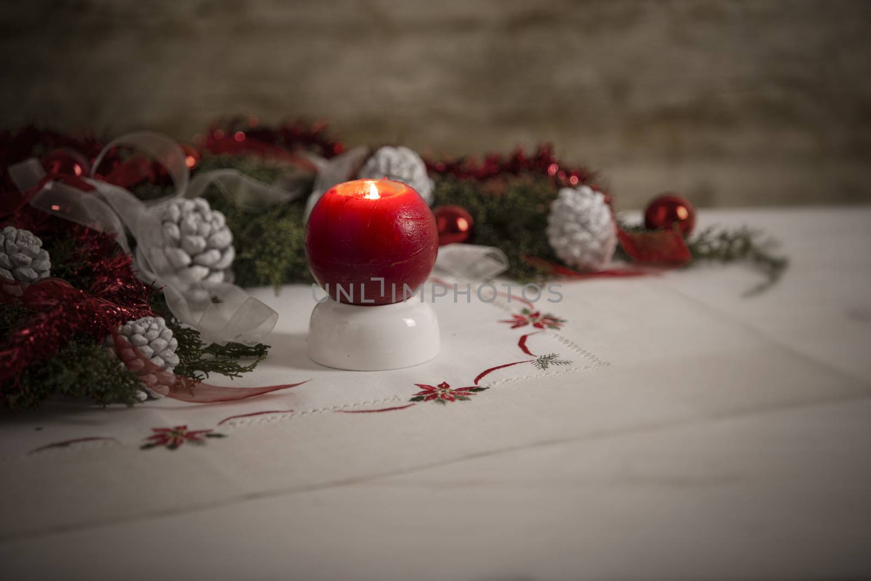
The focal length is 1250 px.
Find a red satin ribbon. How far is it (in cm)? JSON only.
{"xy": [583, 275], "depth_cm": 93.5}
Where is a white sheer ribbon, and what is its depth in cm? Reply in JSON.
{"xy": [145, 228], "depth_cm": 83.0}
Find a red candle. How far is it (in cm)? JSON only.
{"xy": [370, 241], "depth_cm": 72.7}
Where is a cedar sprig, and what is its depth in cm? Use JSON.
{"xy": [740, 252], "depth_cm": 99.9}
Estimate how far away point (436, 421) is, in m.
0.688
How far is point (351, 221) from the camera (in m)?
0.729
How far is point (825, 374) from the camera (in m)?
0.751
